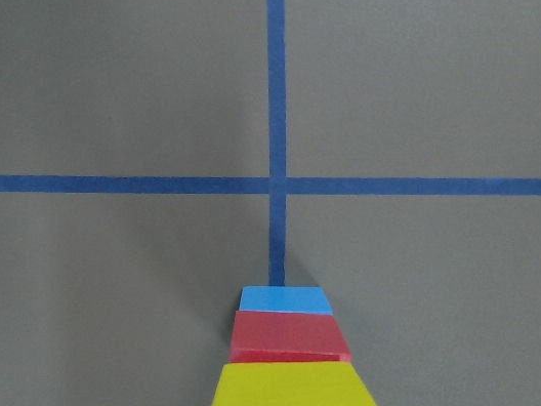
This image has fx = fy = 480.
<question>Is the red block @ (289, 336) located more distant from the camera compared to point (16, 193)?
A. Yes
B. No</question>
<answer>B</answer>
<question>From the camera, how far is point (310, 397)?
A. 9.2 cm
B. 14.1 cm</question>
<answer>B</answer>
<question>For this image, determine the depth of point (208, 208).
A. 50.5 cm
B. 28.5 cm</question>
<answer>B</answer>
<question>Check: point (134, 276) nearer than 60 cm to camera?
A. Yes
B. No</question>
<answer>A</answer>
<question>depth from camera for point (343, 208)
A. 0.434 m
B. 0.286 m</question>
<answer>B</answer>
